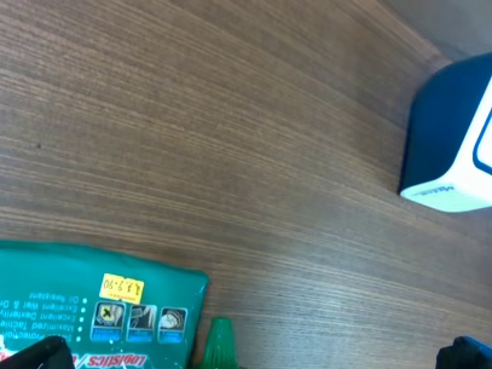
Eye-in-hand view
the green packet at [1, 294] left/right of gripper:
left
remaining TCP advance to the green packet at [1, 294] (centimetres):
7.4
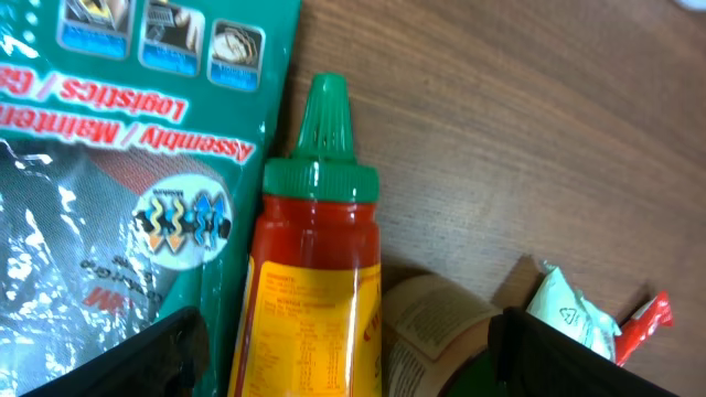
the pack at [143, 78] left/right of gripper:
left
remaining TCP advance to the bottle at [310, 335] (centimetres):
0.9
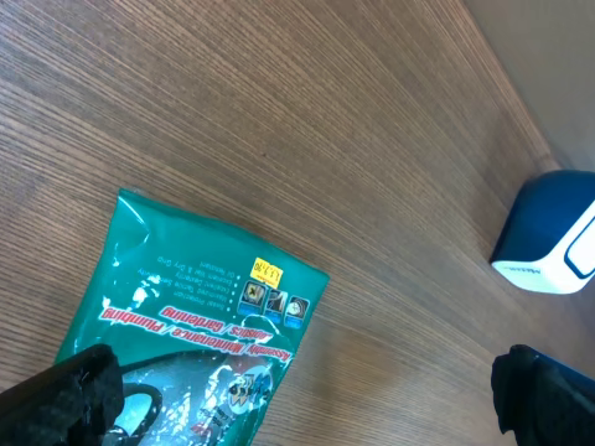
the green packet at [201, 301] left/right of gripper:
left
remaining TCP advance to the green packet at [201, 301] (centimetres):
10.7
